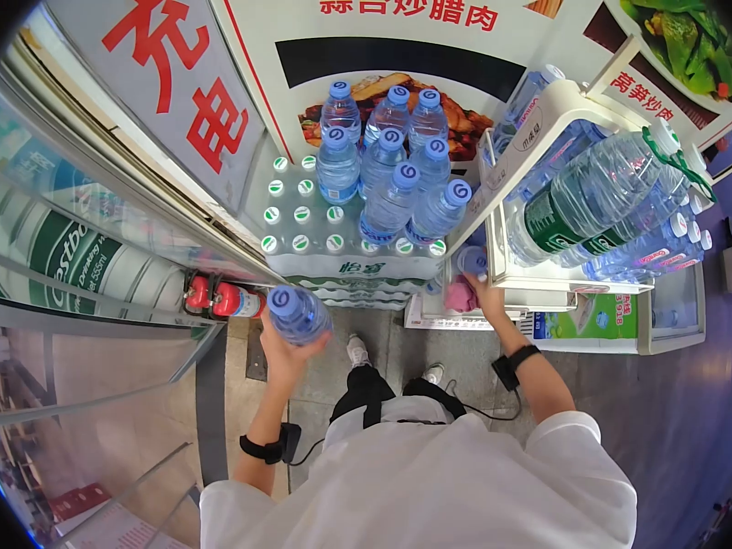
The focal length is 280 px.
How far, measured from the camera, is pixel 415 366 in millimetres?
1401

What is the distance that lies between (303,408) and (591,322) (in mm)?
1388

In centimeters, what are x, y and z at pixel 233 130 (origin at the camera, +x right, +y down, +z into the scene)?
(-21.3, -23.0, 37.4)

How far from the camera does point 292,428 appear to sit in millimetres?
402

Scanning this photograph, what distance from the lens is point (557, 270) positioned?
412 millimetres

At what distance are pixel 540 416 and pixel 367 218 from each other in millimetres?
428

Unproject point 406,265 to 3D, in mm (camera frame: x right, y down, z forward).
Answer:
(81, -18, 558)

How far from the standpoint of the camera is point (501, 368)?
45.4 centimetres

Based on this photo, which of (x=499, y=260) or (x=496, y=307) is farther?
(x=496, y=307)

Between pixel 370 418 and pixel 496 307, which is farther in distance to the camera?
pixel 496 307

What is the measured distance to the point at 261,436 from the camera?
339 millimetres

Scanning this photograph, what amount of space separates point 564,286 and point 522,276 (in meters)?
0.101

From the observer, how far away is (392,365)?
4.609 ft

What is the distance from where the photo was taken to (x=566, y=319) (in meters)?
0.909

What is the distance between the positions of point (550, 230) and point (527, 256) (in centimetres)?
14.7

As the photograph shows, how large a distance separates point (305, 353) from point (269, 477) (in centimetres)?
21.5

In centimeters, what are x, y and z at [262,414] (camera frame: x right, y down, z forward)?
(-15.0, 20.1, 35.1)

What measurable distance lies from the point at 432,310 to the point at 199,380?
1.387 metres

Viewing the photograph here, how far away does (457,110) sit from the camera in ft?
1.343

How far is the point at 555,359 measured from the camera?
1.413 metres
